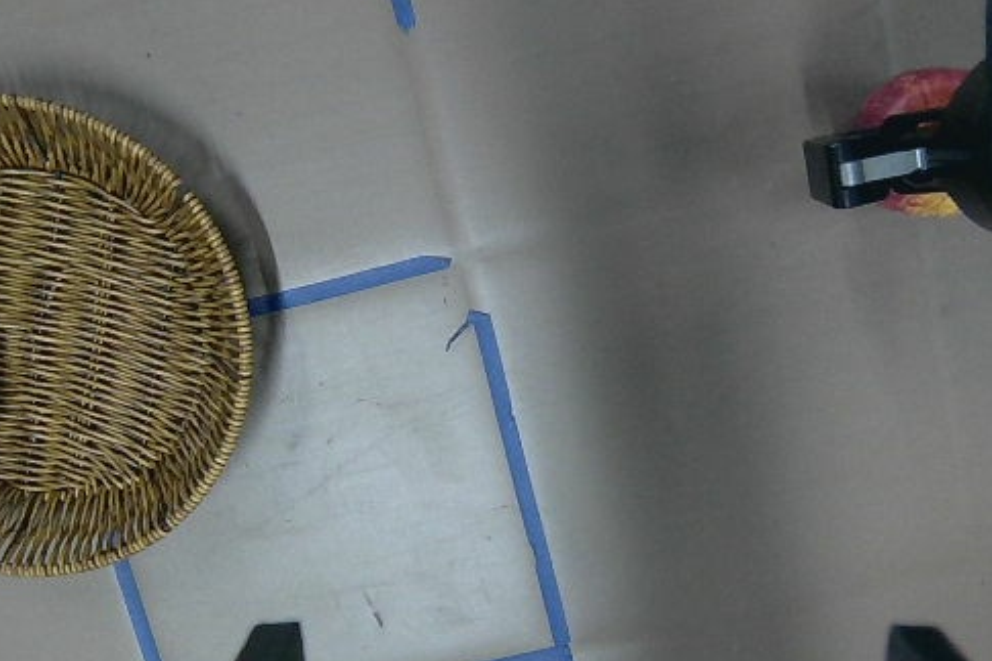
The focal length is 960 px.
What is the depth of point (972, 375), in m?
0.526
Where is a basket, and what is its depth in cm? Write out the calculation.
Pixel: (11, 228)
Endpoints: (44, 103), (44, 574)
Span in pixels = 574 - 103 = 471 px
True span ≈ 24.4 cm
Distance = focal length × true span / span in pixels = 960 × 24.4 / 471 = 49.7 cm
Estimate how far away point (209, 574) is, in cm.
54.0
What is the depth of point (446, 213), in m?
0.502
